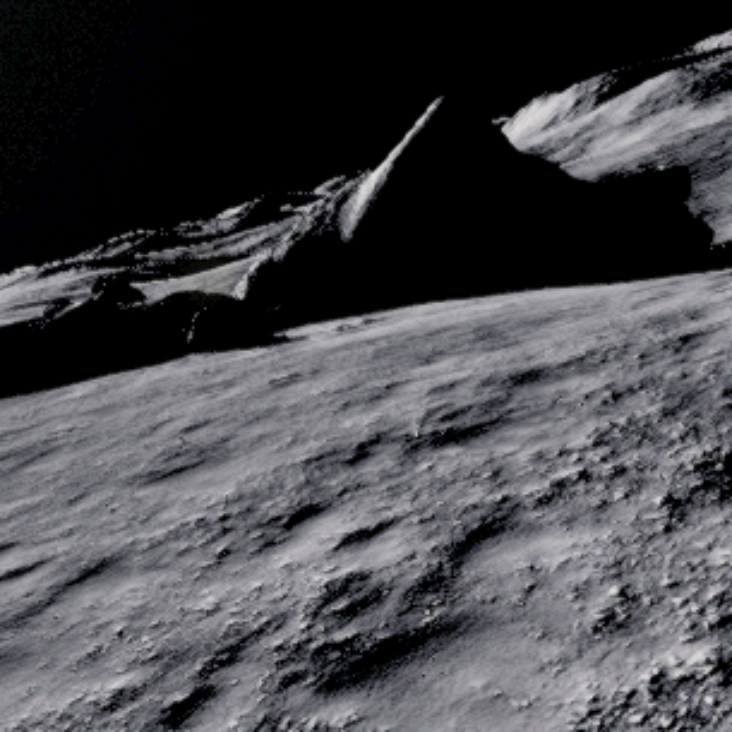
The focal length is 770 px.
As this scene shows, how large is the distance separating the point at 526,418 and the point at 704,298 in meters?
5.77

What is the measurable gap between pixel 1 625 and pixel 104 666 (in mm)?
1865

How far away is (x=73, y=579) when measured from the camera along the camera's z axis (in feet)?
25.6

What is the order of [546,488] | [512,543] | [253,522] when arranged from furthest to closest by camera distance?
[253,522] → [546,488] → [512,543]

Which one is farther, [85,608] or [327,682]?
[85,608]

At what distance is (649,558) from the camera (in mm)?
5425

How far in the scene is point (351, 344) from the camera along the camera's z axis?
1564cm

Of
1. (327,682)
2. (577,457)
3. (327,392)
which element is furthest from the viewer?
(327,392)

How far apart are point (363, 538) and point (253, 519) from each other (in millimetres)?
1601

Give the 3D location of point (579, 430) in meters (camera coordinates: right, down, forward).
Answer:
(2.24, 0.71, 8.07)

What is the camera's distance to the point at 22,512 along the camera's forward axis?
34.2 feet

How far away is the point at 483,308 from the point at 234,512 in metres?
10.1

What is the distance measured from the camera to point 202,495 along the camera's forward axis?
30.0 feet

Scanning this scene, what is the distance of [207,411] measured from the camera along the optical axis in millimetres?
12940

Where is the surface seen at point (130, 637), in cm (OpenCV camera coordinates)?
(-197, 229, 634)

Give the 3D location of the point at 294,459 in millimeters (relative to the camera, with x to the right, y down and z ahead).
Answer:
(-900, 1196, 9500)

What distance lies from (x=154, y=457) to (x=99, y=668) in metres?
5.41

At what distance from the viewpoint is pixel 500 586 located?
18.3 ft

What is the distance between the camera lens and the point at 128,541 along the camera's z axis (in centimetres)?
839

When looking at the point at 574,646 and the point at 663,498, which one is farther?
the point at 663,498

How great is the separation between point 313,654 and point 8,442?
1128 cm

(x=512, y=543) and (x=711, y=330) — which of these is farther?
(x=711, y=330)

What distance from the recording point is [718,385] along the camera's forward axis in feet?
27.0
